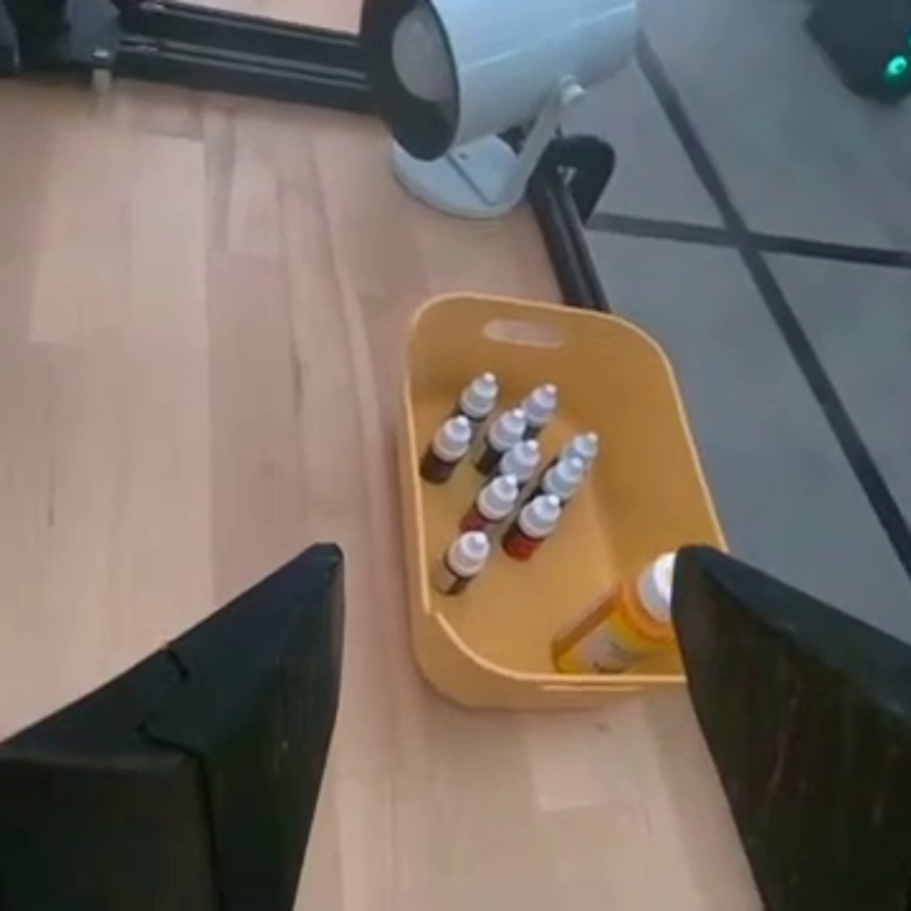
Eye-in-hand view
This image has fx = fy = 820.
Input: For this image, determine the depth of the yellow bin at <616, 380>. Use centimeters.
Output: 46.0
Input: For alignment with the yellow bin at <616, 380>, what lateral step should the arm take? Use centimeters. Positive means right.
Output: 10.0
